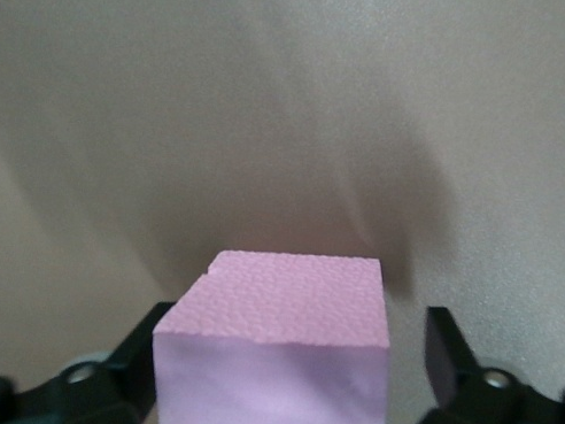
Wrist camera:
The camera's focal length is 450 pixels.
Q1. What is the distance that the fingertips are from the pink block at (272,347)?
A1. The Euclidean distance from the gripper fingertips to the pink block at (272,347) is 5.7 centimetres.

